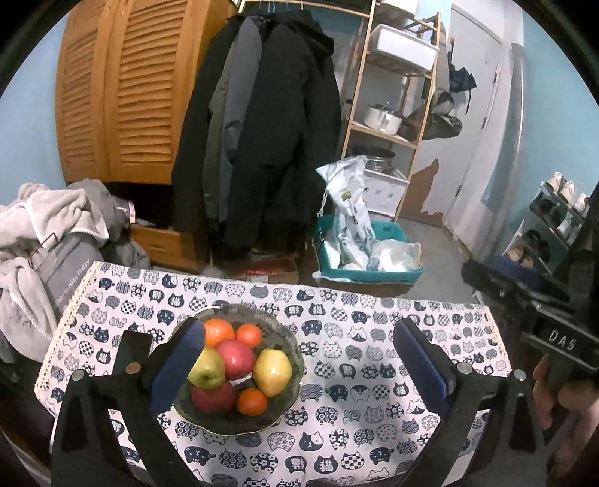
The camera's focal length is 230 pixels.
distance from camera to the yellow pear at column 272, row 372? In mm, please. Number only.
321
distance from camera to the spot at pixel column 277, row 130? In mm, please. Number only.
519
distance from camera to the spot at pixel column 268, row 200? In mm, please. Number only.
694
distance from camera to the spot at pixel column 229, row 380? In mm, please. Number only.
331
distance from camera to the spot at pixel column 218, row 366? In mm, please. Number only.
267
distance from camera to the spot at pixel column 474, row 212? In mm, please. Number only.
1488
